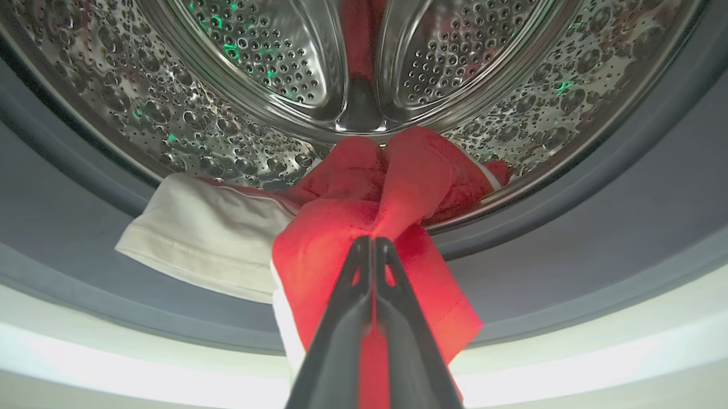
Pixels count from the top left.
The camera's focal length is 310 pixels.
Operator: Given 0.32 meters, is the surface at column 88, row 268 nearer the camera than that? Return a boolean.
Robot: true
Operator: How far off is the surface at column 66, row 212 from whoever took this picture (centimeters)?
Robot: approx. 13.9 centimeters
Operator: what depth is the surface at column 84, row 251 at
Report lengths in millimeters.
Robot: approx. 136 millimeters
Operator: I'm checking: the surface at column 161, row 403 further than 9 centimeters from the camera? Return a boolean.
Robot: true
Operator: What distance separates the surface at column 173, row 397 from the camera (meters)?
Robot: approx. 0.196 meters
